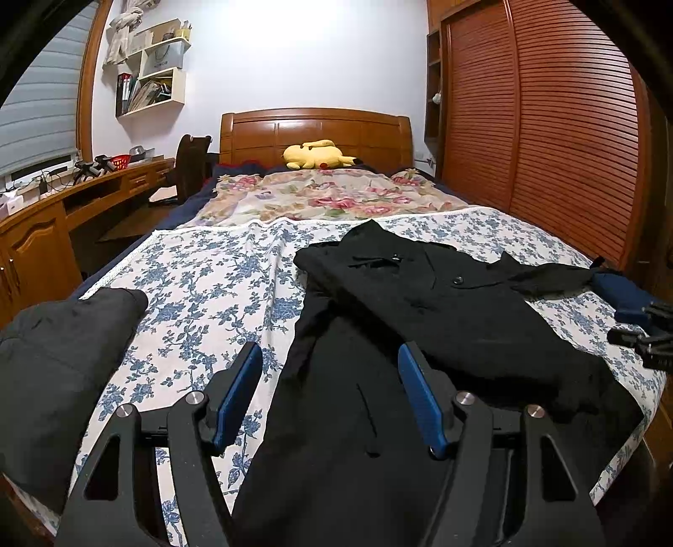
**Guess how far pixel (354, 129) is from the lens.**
Close to 1.665 meters.

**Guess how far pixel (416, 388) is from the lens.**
Close to 0.088 meters.

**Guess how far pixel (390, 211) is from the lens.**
Close to 0.925 meters.

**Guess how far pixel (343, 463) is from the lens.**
Close to 0.170 meters.

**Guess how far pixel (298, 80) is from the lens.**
Close to 1.483 meters.

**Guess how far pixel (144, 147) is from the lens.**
Close to 1.468 meters.

